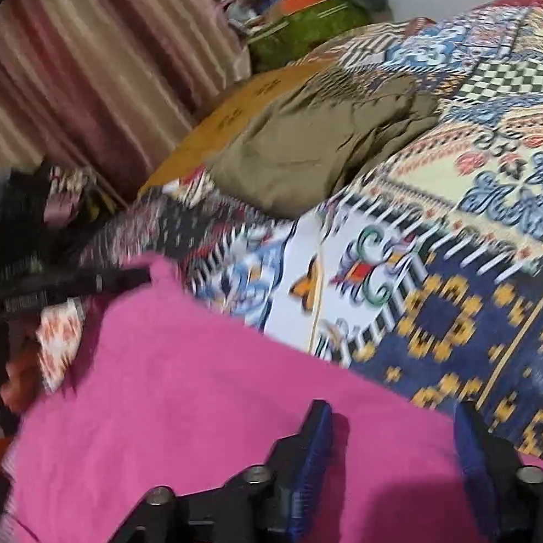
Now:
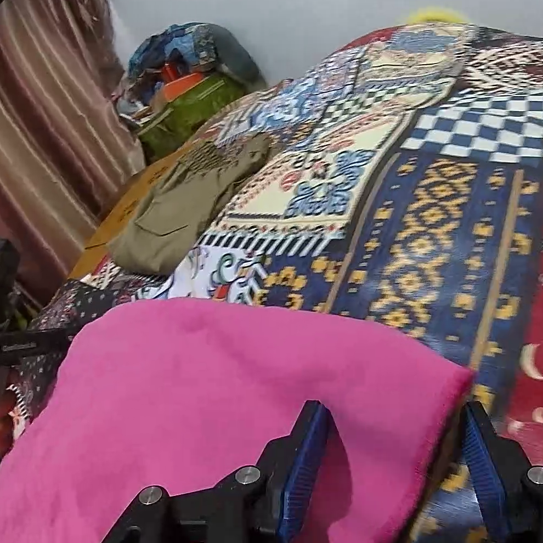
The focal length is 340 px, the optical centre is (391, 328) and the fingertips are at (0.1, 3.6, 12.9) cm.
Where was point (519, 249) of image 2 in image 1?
out of view
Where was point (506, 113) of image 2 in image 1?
out of view
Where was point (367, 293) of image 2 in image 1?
out of view
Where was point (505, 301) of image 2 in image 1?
out of view
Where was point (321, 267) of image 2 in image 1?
[505, 299]
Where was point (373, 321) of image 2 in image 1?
out of view
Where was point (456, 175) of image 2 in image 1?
out of view
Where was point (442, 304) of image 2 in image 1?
out of view
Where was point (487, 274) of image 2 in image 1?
out of view
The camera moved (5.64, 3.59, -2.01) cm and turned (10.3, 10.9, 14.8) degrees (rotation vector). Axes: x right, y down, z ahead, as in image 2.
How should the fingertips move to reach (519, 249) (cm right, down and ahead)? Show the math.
Match in image 1: out of view, so can't triangulate
Depth by eye: about 14.2 cm
Right of the camera: about 5.7 cm
Down from the camera: about -3.6 cm
From the fingertips = (right, down, depth) - fingertips = (5.7, -3.6, 14.2) - (0.1, 3.6, 12.9) = (5.6, -7.2, 1.3) cm
Would the fingertips close on that exact spot? no
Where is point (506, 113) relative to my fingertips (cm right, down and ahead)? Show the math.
Match in image 1: out of view, so can't triangulate
Depth by eye: about 20.3 cm
Right of the camera: about 8.5 cm
Down from the camera: about -15.8 cm
From the fingertips = (right, down, depth) - fingertips = (8.5, -15.8, 20.3) - (0.1, 3.6, 12.9) = (8.4, -19.4, 7.4) cm
Would the fingertips close on that exact spot? no
